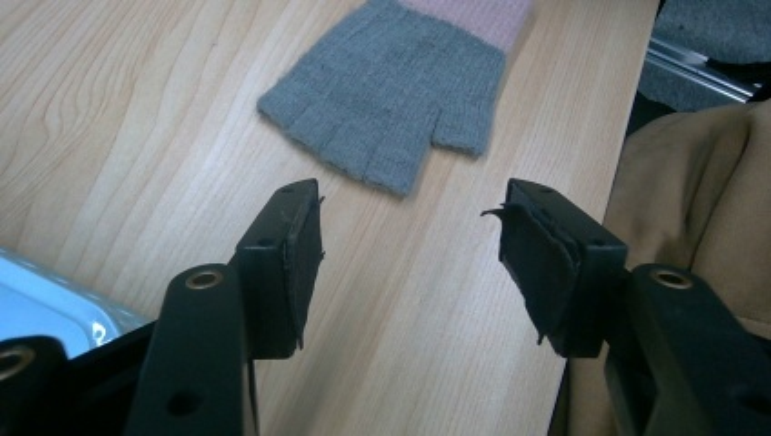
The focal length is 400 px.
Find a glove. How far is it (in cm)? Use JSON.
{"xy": [390, 89], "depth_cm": 21.8}
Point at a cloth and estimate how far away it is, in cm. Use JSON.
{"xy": [690, 206], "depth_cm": 21.2}
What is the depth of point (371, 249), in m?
0.191
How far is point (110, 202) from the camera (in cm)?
18.8
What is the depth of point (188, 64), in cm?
21.6
